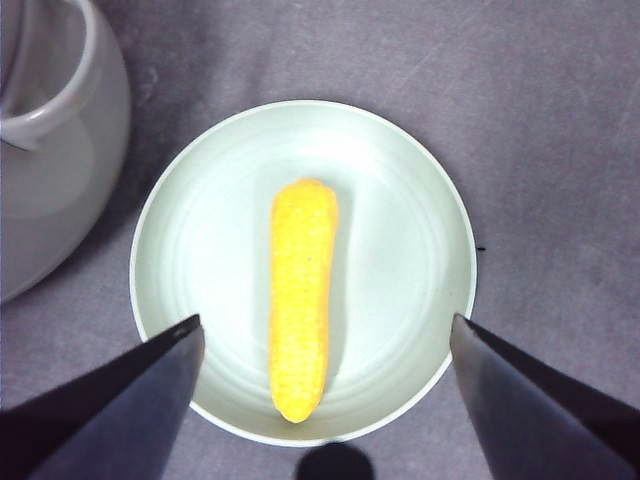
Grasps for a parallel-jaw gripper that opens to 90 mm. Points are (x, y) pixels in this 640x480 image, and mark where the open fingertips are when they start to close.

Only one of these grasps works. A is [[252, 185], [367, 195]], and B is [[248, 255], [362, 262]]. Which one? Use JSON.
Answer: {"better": "B", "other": "slips"}

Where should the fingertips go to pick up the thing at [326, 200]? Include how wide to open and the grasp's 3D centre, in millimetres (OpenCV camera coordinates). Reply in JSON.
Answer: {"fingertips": [[258, 295], [347, 301]], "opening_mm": 55, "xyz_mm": [-15, 37, 276]}

